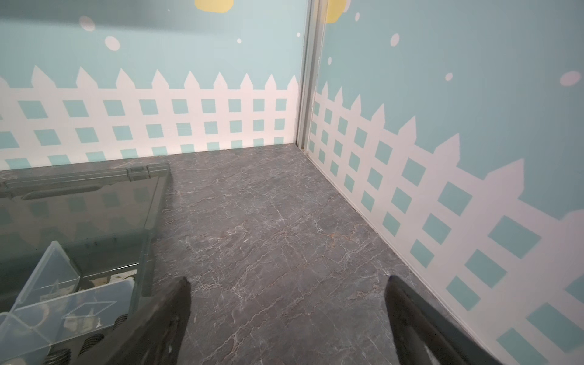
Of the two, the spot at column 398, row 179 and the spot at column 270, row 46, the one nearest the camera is the spot at column 398, row 179.
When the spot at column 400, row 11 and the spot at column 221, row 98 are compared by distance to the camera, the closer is the spot at column 400, row 11.
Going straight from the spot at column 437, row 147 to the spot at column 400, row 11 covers 18.5 centimeters.
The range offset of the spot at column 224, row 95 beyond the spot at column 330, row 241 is 18.4 centimeters.
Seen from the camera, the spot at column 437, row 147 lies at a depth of 26.3 centimeters.
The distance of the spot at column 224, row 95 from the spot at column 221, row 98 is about 1.0 centimeters.
